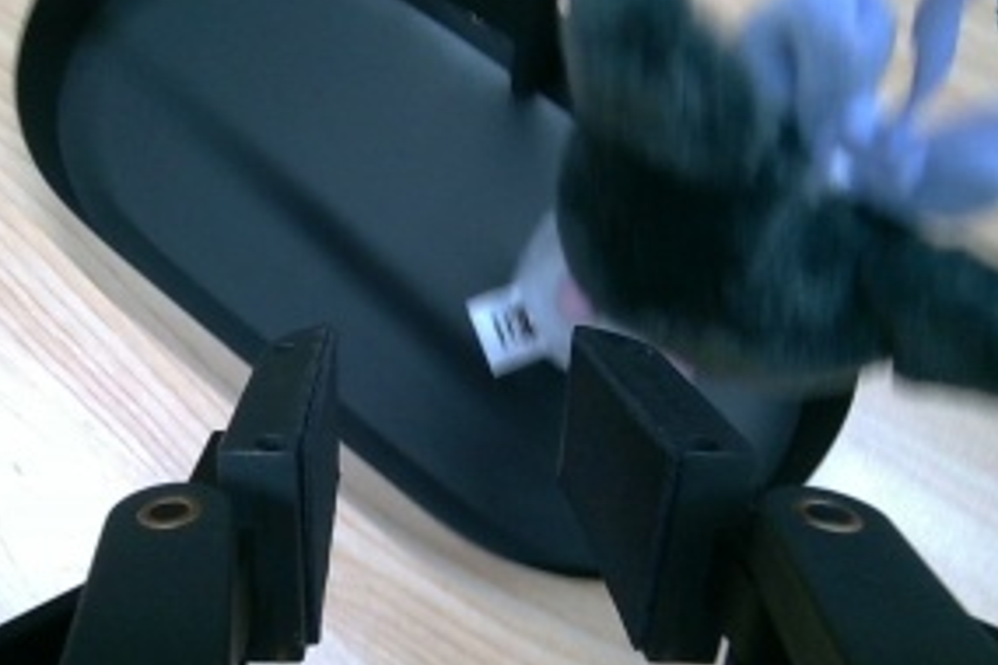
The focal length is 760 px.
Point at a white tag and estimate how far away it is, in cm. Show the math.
Pixel: (509, 334)
Edge pixels: (490, 290), (520, 365)
Apparent size = sqrt((520 - 490)^2 + (365 - 290)^2) = 81 px
True size: about 2.7 cm
Distance = focal length * true size / apparent size = 760 * 2.7 / 81 = 25.3 cm
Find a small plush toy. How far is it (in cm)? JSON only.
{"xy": [754, 194], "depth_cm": 12.1}
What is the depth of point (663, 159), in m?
0.119
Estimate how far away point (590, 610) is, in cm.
23.7
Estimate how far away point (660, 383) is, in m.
0.088
